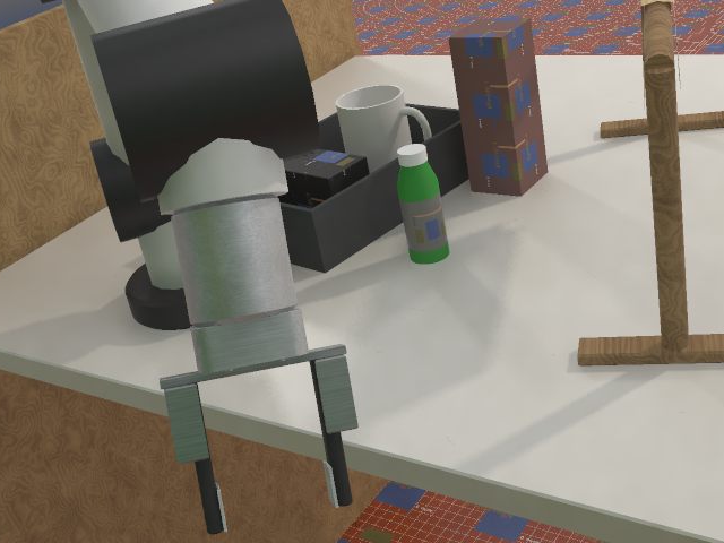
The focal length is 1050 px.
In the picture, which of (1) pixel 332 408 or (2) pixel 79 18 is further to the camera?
(2) pixel 79 18

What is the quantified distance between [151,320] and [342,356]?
477mm

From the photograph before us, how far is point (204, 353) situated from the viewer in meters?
0.65

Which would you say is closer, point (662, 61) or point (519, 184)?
point (662, 61)

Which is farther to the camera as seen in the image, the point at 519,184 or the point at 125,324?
the point at 519,184

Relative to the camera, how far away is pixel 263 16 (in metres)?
0.64

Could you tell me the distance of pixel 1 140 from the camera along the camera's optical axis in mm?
1316

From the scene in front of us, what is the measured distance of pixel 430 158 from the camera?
4.101 feet

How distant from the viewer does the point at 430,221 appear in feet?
3.63

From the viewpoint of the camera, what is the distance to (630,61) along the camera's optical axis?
1591 mm

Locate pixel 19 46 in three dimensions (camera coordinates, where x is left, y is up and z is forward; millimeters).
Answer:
(436, 286, 1321)

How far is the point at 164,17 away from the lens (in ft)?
2.14

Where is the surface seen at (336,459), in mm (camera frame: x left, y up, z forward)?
(16, -121, 676)

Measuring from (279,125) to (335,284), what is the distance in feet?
1.63

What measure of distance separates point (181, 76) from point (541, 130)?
0.72m

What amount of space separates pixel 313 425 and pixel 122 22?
38.2 centimetres

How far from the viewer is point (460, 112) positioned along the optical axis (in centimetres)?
122.8
